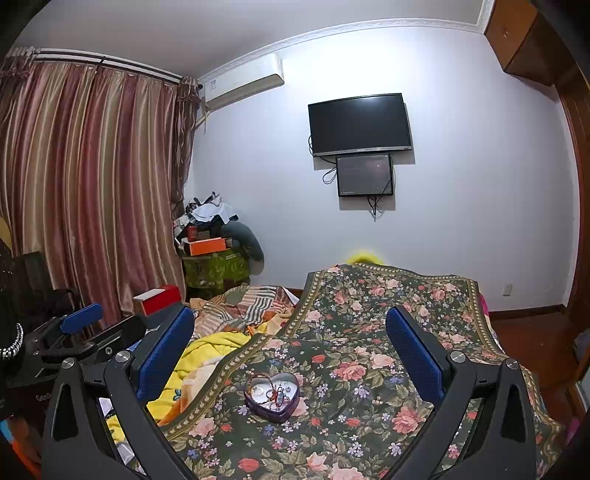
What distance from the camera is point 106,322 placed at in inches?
47.76

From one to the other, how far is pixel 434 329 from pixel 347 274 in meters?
0.42

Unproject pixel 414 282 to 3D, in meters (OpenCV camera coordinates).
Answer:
(0.516, 0.156, 0.815)

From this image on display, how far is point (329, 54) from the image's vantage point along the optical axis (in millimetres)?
1394

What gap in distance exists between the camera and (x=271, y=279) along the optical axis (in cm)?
201.2

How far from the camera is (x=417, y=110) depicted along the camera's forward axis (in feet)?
4.05

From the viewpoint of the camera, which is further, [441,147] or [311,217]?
[311,217]

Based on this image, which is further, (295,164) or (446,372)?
(295,164)

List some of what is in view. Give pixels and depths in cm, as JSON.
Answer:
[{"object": "floral cloth", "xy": [350, 371], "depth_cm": 37.8}]

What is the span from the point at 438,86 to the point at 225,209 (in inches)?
77.65

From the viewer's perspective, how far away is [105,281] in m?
1.27

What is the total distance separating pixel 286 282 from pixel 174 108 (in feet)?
6.80

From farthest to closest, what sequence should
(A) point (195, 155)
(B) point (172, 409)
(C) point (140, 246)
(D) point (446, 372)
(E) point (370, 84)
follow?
(A) point (195, 155) > (C) point (140, 246) > (E) point (370, 84) > (B) point (172, 409) > (D) point (446, 372)

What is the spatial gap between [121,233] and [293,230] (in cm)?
141.2

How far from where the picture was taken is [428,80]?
1124 millimetres

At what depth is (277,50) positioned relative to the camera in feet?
5.11

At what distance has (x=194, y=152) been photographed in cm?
216.9

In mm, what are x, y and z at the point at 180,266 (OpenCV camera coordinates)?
(-917, 187, 1807)
